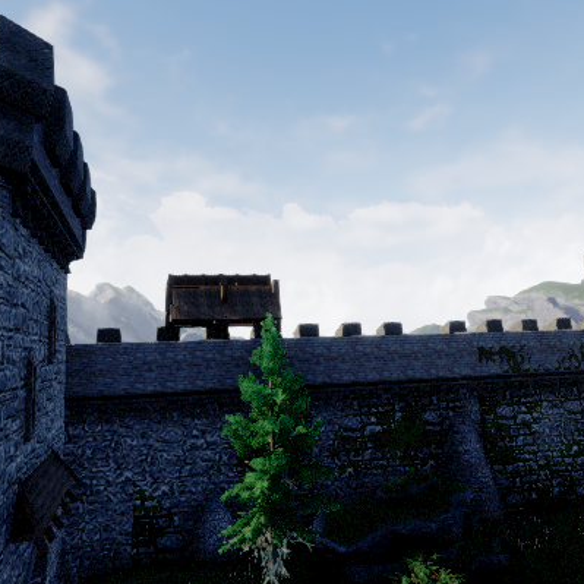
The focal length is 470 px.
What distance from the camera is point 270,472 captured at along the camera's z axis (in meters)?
16.7

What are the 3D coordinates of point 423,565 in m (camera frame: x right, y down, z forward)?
(4.74, 10.08, 18.10)

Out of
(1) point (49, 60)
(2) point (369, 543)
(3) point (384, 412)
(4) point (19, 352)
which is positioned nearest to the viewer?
(1) point (49, 60)

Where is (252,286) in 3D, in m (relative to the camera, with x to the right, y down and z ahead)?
(-2.46, -0.36, 27.55)

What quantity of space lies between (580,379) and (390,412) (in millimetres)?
13201

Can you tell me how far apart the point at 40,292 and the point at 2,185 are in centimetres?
451

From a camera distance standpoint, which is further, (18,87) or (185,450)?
(185,450)

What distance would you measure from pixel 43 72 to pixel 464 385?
1061 inches

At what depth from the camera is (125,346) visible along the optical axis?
23.0 meters

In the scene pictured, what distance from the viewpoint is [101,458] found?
73.5ft

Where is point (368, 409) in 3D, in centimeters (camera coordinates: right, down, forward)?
(413, 657, 2709)

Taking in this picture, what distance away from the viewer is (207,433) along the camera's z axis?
24.1 m

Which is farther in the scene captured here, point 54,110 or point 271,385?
point 271,385

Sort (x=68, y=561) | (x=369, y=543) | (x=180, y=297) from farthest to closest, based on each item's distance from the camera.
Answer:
(x=180, y=297) > (x=369, y=543) > (x=68, y=561)

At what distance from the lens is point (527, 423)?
30152mm

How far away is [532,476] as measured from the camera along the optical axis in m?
29.7

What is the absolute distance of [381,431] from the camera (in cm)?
2716

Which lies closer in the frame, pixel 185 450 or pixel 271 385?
pixel 271 385

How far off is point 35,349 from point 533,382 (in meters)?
28.7

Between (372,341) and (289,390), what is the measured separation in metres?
10.8

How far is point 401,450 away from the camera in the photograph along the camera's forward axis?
89.8 feet

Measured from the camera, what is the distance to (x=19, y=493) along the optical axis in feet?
36.9

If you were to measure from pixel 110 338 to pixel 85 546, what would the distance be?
1067cm
